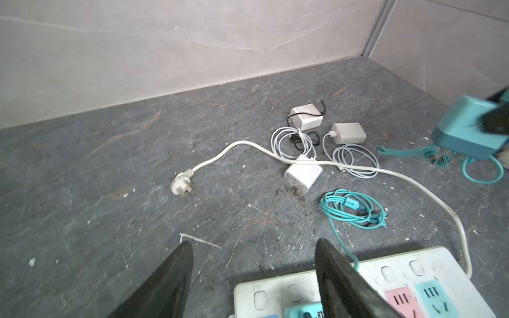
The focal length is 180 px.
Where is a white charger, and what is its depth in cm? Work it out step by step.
Pixel: (301, 175)
Edges: (290, 165), (313, 182)
Apparent size = √((313 − 290)² + (182 − 165)²) = 29 px
Actual size ≈ 4.9 cm
Depth = focal length × actual size / apparent size = 180 × 4.9 / 29 = 30.4 cm
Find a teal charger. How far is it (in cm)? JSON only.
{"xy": [458, 135], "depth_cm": 16.7}
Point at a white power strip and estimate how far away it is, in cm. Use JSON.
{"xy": [411, 268], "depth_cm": 23.3}
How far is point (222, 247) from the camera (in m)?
0.270
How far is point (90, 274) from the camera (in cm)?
24.4
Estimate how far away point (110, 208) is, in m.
0.300
